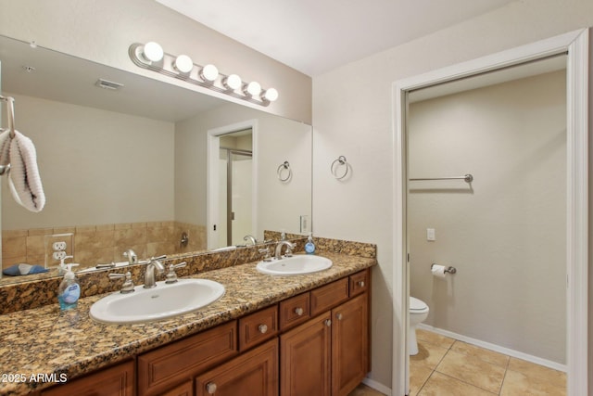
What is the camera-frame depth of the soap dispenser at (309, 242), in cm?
218.4
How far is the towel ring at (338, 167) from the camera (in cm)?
220.7
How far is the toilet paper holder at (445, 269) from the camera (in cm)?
265.6
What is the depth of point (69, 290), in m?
1.087
